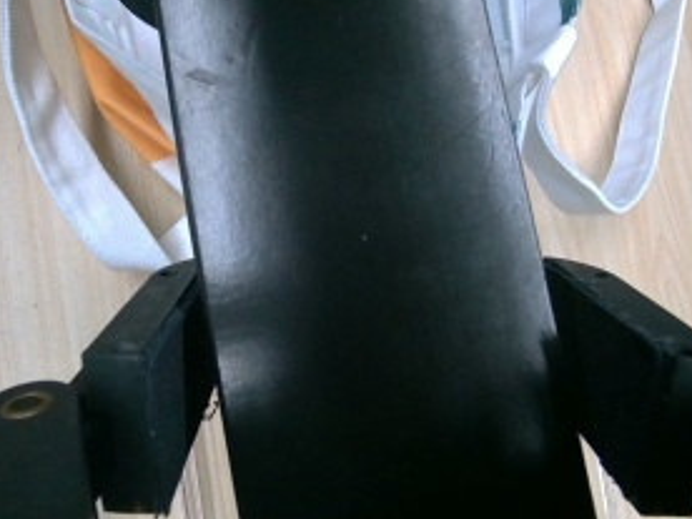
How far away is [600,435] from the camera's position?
0.080 m

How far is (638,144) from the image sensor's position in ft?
0.985

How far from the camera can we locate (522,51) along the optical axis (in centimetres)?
22.2

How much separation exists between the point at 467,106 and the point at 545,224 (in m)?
0.248

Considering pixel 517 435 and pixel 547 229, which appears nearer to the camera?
pixel 517 435

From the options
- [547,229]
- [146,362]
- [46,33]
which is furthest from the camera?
[547,229]

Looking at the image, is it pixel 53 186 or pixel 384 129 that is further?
pixel 53 186

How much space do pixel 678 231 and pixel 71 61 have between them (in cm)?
34.2

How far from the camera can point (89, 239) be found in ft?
0.682

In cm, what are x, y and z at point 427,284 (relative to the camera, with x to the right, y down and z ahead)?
(1.1, 0.3, 7.2)

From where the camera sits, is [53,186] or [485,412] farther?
[53,186]

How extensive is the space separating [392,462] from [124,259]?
174mm

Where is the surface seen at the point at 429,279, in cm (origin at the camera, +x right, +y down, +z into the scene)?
(1.1, 0.3, 7.2)

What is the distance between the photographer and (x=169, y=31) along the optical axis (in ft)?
0.234

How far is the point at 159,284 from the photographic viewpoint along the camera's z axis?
88 mm

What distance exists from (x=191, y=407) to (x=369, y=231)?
3.8 cm

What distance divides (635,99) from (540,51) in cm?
15.6

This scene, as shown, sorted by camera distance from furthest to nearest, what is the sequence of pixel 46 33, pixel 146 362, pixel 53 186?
pixel 46 33
pixel 53 186
pixel 146 362

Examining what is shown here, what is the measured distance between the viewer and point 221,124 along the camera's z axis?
0.243 ft

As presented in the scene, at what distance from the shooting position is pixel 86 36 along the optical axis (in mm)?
189

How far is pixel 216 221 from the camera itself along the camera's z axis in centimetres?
8.4

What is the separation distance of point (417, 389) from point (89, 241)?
0.581ft

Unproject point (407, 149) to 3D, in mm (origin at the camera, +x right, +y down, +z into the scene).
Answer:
(8, -15, 73)
